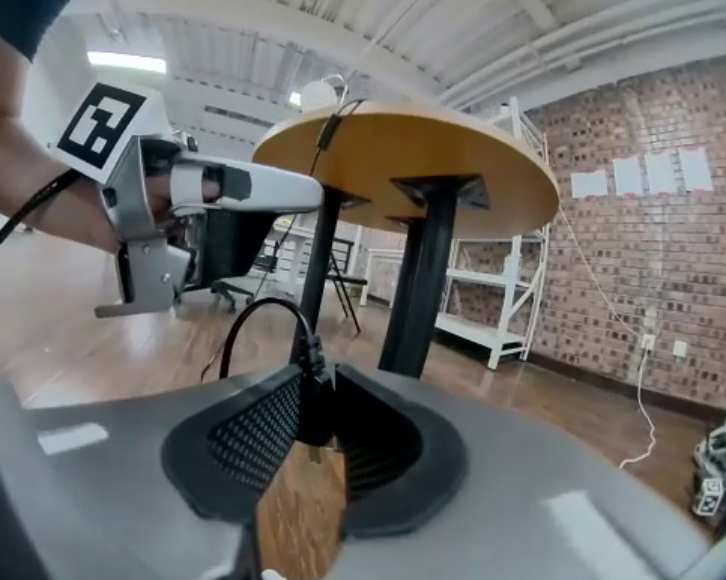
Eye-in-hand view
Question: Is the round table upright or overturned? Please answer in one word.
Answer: Upright

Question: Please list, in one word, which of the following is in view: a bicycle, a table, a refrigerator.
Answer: Table

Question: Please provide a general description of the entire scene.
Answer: The photo shows an indoor room with a wooden floor, a patterned brick wall and a white ceiling with exposed pipes. A round wooden table with black legs stands near the centre, with white shelving behind it. In the foreground, dark gripper jaws are positioned around a black cable connector, while a person's arm with a device bearing a black-and-white marker is visible at the left.

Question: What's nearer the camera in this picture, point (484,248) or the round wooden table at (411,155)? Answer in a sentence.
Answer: The round wooden table at (411,155) is closer.

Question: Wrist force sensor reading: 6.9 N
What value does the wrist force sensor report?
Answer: The wrist force sensor reports 6.9 N.

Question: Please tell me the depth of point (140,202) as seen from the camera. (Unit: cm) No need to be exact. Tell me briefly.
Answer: 8 centimetres from the camera.

